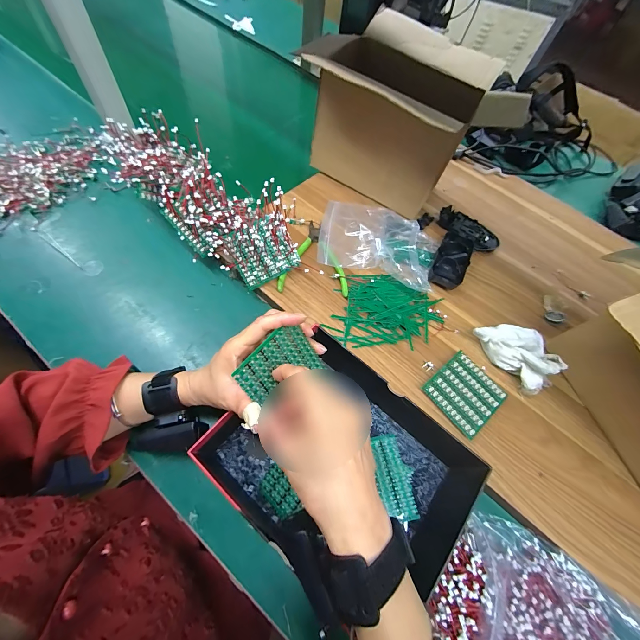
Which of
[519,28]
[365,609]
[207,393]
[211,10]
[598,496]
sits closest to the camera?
[365,609]

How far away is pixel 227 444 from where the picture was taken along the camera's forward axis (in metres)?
0.350

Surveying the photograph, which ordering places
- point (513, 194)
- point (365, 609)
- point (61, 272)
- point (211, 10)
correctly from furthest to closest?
point (211, 10), point (513, 194), point (61, 272), point (365, 609)

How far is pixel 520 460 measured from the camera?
14.01 inches

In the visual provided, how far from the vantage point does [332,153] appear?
1.729ft

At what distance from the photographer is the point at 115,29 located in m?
0.859

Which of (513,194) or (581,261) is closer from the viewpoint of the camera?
(581,261)

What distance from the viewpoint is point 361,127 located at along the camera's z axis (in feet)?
1.557

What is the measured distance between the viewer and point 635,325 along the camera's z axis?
29.0cm

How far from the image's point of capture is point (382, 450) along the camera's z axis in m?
0.327

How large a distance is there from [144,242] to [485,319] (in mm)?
559

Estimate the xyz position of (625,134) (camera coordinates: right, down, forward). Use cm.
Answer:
(126.3, -76.8, 119.4)

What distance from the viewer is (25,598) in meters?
0.170

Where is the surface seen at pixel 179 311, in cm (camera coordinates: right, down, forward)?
(-20.8, -1.3, 42.8)

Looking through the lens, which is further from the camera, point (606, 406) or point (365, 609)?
point (606, 406)

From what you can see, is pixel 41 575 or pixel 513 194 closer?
pixel 41 575

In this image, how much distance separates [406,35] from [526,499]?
685mm

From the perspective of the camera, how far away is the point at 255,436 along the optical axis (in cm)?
35.8

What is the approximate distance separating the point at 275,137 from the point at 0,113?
543mm

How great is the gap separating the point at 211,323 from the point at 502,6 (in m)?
2.223

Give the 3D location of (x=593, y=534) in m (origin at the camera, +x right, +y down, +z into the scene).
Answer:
(0.315, 0.247, 0.333)
